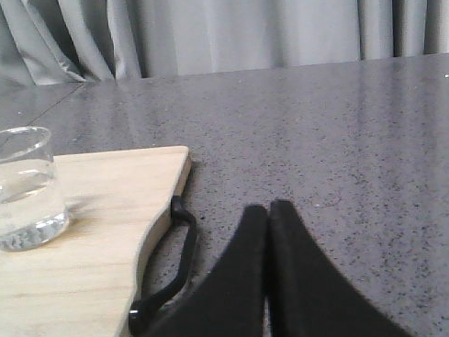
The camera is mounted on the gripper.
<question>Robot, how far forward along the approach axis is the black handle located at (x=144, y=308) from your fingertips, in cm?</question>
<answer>Something like 7.8 centimeters.</answer>
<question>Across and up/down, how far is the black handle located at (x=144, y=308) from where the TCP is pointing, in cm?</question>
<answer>6.2 centimeters left and 9.8 centimeters down in the end effector's frame.</answer>
